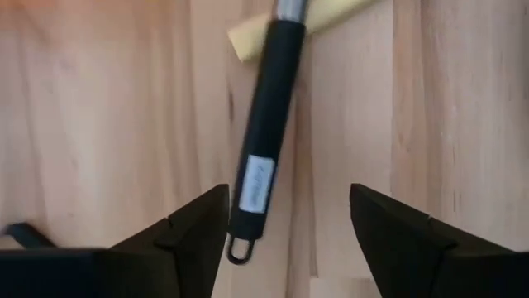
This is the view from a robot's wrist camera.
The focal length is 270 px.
which way does the black handle seen at 285,36 move in the image to get to the small silver label seen at 259,165, up or down?
down
Need to move the gripper away from the small silver label seen at 259,165 — which way sideways should it go?
right
